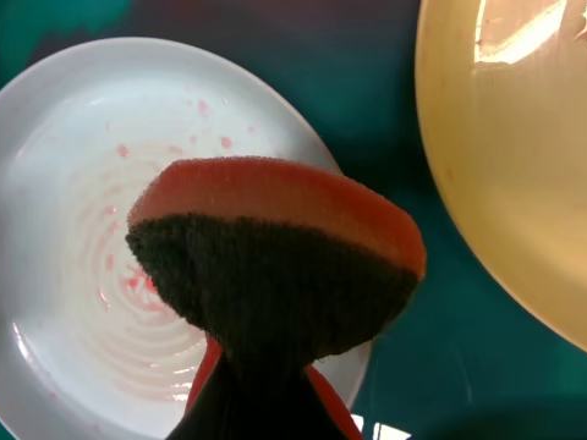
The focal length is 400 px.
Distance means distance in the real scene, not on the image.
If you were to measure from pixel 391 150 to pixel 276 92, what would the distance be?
50mm

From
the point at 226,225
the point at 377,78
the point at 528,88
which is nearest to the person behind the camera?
the point at 226,225

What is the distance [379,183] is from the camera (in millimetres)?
149

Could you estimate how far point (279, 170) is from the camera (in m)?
0.075

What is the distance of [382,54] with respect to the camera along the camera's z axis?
5.62 inches

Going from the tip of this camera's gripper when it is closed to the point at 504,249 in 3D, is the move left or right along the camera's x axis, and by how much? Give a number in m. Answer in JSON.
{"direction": "right", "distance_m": 0.071}

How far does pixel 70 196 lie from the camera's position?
0.174 m

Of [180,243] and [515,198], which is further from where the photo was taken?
[515,198]

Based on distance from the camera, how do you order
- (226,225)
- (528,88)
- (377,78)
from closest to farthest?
1. (226,225)
2. (528,88)
3. (377,78)

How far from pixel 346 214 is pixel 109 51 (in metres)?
0.124

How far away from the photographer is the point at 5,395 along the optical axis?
17.9 centimetres

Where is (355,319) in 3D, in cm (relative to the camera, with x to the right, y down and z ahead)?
(1.1, 1.8, 7.2)

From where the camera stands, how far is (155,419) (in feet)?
0.598

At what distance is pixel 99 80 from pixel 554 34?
15.5 cm

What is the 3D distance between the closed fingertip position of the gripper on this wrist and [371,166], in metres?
0.085

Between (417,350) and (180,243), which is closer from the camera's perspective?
(180,243)

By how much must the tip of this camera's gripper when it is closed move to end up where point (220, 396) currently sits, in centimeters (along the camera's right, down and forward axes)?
(-0.4, -0.3, -2.5)

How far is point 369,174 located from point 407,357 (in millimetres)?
71

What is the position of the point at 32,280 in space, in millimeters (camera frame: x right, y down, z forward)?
(-128, 30, 182)

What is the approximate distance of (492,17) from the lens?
11.6cm

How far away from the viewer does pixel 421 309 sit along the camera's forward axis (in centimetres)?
15.1

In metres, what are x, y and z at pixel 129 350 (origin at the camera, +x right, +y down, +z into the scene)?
(-0.077, 0.061, 0.179)

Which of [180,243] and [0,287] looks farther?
[0,287]

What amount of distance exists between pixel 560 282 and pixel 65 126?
19.2 centimetres

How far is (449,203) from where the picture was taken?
0.120 metres

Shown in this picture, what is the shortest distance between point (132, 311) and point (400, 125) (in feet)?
0.454

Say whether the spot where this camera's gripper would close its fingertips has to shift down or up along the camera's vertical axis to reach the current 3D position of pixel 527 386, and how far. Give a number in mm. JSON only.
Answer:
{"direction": "down", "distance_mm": 23}
